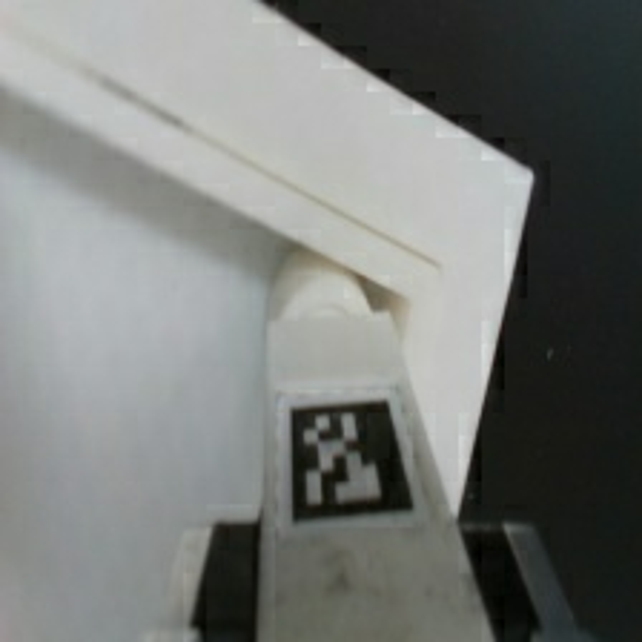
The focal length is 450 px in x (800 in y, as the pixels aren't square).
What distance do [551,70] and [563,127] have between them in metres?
0.01

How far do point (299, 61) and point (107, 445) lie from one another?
96 mm

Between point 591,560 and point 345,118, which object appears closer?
point 345,118

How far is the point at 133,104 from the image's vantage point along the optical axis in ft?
0.35

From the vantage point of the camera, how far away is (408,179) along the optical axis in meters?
0.12

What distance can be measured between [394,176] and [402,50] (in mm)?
35

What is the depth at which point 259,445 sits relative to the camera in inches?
6.11

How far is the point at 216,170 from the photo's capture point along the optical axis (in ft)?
0.37

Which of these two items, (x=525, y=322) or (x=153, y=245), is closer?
(x=153, y=245)

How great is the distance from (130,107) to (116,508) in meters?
0.08

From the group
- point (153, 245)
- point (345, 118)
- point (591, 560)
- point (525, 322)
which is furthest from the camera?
point (591, 560)

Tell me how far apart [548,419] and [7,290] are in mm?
185

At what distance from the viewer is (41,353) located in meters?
0.14

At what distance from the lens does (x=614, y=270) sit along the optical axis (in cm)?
16.4

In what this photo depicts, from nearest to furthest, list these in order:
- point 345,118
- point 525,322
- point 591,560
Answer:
1. point 345,118
2. point 525,322
3. point 591,560

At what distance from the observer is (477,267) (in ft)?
0.41

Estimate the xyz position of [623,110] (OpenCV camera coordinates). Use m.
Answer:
(0.101, -0.039, 0.154)

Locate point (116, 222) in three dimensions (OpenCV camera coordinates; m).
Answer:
(-0.063, -0.016, 0.137)

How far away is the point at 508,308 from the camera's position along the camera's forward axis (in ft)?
0.53

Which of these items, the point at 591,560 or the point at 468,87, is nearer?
the point at 468,87

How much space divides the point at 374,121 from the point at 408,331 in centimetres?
3.4

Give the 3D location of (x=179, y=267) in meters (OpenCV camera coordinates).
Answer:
(-0.046, -0.008, 0.142)

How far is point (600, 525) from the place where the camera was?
0.18 metres
